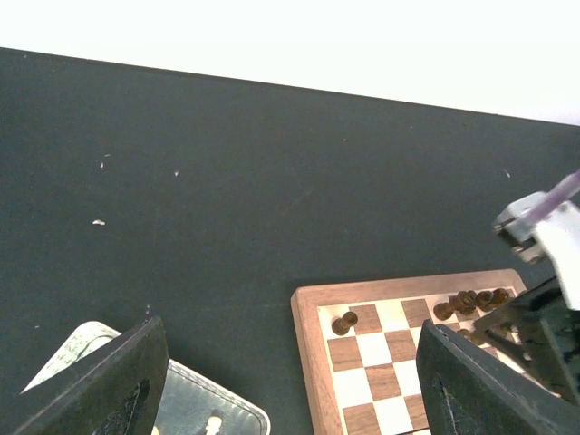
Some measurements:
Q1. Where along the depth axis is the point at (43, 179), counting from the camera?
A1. 39.3 cm

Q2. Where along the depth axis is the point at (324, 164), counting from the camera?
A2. 49.8 cm

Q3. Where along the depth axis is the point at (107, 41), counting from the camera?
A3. 51.9 cm

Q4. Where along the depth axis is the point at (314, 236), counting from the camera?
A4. 42.9 cm

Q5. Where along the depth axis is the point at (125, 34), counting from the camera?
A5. 51.3 cm

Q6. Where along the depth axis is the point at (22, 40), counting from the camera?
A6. 50.9 cm

